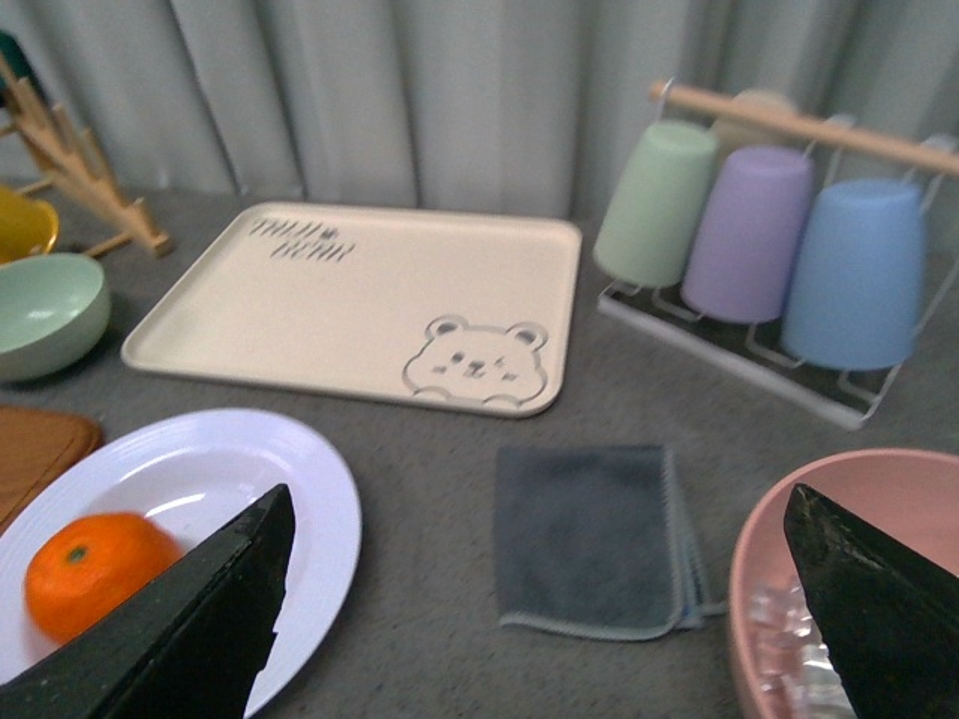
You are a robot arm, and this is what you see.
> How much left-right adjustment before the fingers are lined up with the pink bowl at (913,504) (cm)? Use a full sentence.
The lateral shift required before the jaws line up with the pink bowl at (913,504) is 21.6 cm right.
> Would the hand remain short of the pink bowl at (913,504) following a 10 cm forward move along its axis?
yes
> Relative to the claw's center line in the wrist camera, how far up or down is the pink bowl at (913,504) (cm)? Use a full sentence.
The gripper's vertical error to the pink bowl at (913,504), expressed in its own frame, is 14.6 cm down.
